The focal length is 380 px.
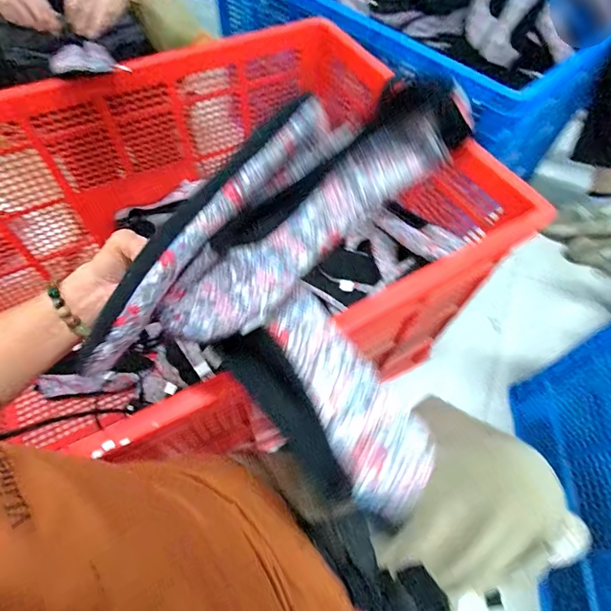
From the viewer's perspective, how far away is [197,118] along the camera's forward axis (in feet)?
2.764

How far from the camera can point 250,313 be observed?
27.4cm

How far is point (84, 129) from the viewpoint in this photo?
0.728 meters

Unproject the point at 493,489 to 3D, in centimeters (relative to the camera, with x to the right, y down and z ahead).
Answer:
(16.4, 16.1, 33.6)

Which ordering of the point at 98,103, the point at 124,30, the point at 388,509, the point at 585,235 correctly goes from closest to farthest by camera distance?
the point at 388,509
the point at 98,103
the point at 124,30
the point at 585,235

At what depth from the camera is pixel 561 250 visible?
1242 millimetres

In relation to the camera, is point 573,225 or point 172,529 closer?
point 172,529

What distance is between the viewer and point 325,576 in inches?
13.02

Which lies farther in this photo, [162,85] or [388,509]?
[162,85]

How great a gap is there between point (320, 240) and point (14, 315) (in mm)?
281

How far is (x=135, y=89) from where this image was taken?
70.2 cm

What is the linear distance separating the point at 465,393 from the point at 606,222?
74.0 centimetres

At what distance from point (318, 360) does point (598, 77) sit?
4.301ft

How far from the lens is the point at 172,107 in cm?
78.4

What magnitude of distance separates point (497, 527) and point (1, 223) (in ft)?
3.301

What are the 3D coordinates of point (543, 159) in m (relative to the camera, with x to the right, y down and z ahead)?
(0.763, -0.469, 1.233)

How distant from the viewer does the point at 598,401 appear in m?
0.700

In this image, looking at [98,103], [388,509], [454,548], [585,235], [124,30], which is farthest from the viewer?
[585,235]

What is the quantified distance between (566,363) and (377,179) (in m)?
0.766

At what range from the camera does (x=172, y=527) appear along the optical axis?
0.844 ft

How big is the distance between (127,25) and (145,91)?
35.8 centimetres

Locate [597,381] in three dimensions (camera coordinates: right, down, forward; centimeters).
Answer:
(53.8, 14.0, 71.1)
